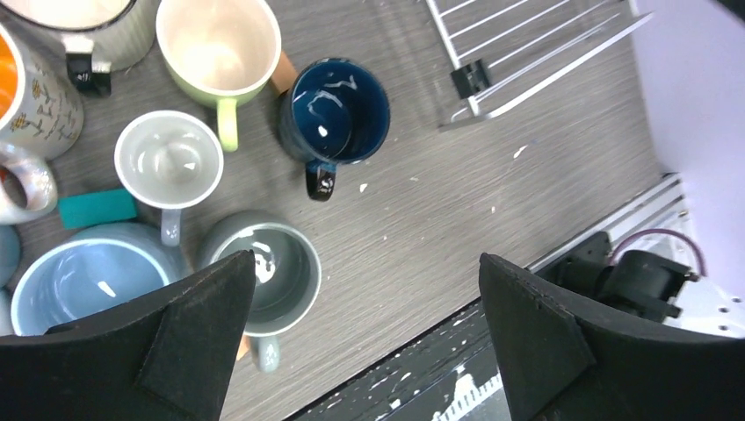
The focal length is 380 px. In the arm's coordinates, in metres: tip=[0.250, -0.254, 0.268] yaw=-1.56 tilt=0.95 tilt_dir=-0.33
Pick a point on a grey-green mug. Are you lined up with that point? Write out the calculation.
Grey-green mug: at (264, 272)
Spot straight below the gripper: (267, 232)
Offset right in the picture: about -0.002 m
Offset up in the picture: about -0.038 m
Picture right, in the arm's axes = (cos(yaw), sin(yaw)) = (cos(-1.56), sin(-1.56)) = (0.011, -1.000)
Picture up, in the arm's axes = (-sin(yaw), cos(yaw)) = (1.000, 0.011)
Move = offset right * picture right + offset up * picture up = -0.002 * (0.011, -1.000) + (-0.038) * (1.000, 0.011) = (-0.038, 0.002) m
Target = tip + move = (0.250, -0.254) + (-0.038, 0.002) = (0.212, -0.252) m
Distance to move = sqrt((-0.038)^2 + 0.002^2) = 0.038 m
Lined up (within 0.02 m)? 0.038 >= 0.02, so no
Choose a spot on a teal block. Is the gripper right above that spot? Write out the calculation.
Teal block: at (97, 209)
Spot straight below the gripper: (267, 232)
Offset right in the picture: about -0.134 m
Offset up in the picture: about 0.021 m
Picture right, in the arm's axes = (cos(yaw), sin(yaw)) = (cos(-1.56), sin(-1.56)) = (0.011, -1.000)
Picture up, in the arm's axes = (-sin(yaw), cos(yaw)) = (1.000, 0.011)
Move = offset right * picture right + offset up * picture up = -0.134 * (0.011, -1.000) + 0.021 * (1.000, 0.011) = (0.020, 0.134) m
Target = tip + move = (0.250, -0.254) + (0.020, 0.134) = (0.270, -0.120) m
Distance to move = sqrt(0.020^2 + 0.134^2) = 0.135 m
Lined up (within 0.02 m)? 0.135 >= 0.02, so no
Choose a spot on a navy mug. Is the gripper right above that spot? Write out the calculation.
Navy mug: at (338, 110)
Spot straight below the gripper: (267, 232)
Offset right in the picture: about 0.073 m
Offset up in the picture: about 0.125 m
Picture right, in the arm's axes = (cos(yaw), sin(yaw)) = (cos(-1.56), sin(-1.56)) = (0.011, -1.000)
Picture up, in the arm's axes = (-sin(yaw), cos(yaw)) = (1.000, 0.011)
Move = offset right * picture right + offset up * picture up = 0.073 * (0.011, -1.000) + 0.125 * (1.000, 0.011) = (0.126, -0.072) m
Target = tip + move = (0.250, -0.254) + (0.126, -0.072) = (0.376, -0.326) m
Distance to move = sqrt(0.126^2 + (-0.072)^2) = 0.145 m
Lined up (within 0.02 m)? 0.145 >= 0.02, so no
